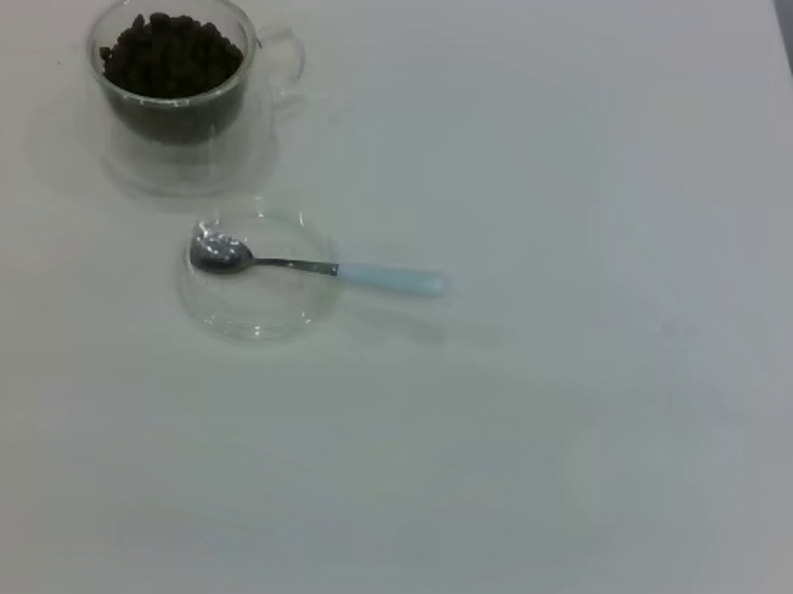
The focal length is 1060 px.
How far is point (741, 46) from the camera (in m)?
0.667
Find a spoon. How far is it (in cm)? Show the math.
Location: (219, 252)
Edge pixels: (190, 248), (441, 294)
Size in the image = sqrt((441 - 190)^2 + (294 - 248)^2) = 255 px
True size: about 13.5 cm
Depth = focal length * true size / size in the image = 1060 * 13.5 / 255 = 56.1 cm
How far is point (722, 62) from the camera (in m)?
0.660
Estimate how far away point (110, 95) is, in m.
0.538
